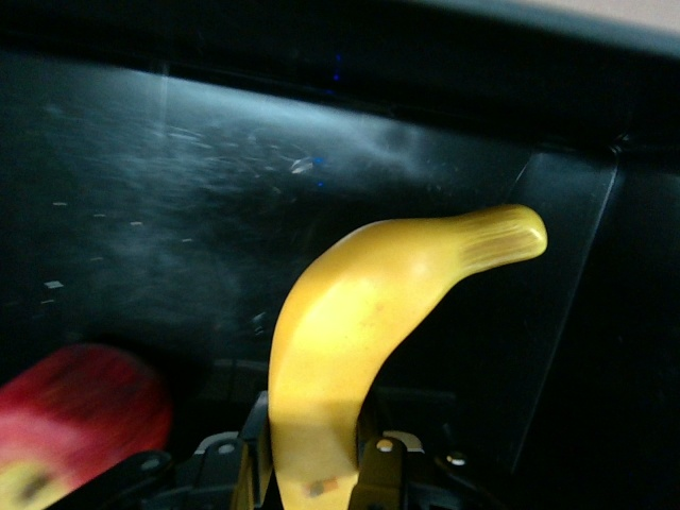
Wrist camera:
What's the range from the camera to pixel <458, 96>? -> roughly 15.1 centimeters
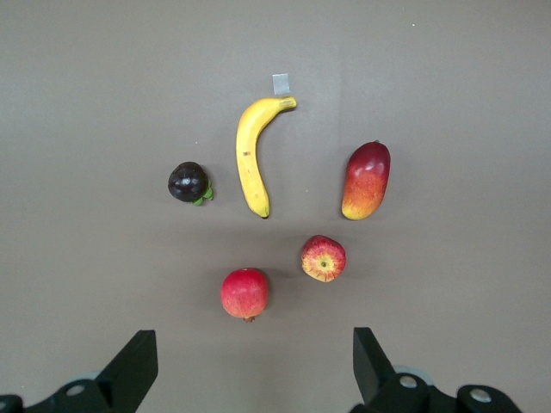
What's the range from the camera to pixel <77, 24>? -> roughly 51.3 centimeters
